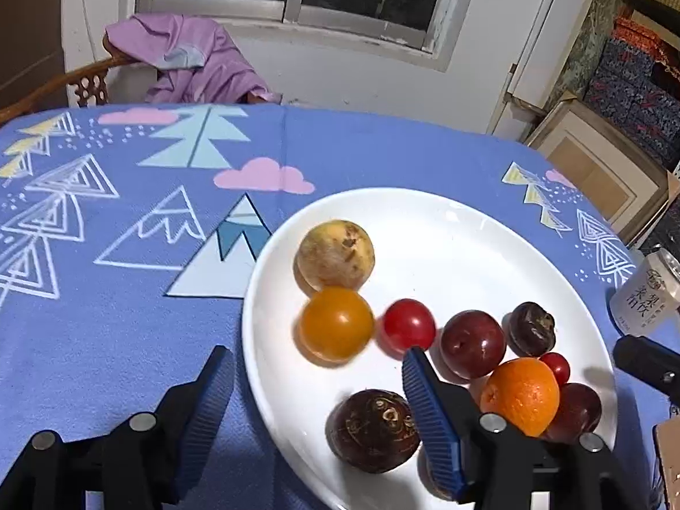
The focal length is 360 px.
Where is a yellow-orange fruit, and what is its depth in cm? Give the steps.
Location: (335, 324)
Opposite edges: (309, 351), (362, 298)
Span in pixels = sqrt((362 - 309)^2 + (351 - 298)^2) = 75 px
Physical span: about 3.7 cm
Distance = focal length * physical span / span in pixels = 360 * 3.7 / 75 = 17.8 cm
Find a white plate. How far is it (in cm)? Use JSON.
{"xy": [438, 232], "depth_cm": 27.0}
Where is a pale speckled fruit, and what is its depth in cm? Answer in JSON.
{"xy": [335, 255], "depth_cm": 19.4}
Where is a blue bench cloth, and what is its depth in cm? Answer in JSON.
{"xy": [92, 336], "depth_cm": 17.4}
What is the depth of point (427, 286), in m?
0.245
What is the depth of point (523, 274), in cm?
25.8
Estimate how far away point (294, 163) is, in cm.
32.4
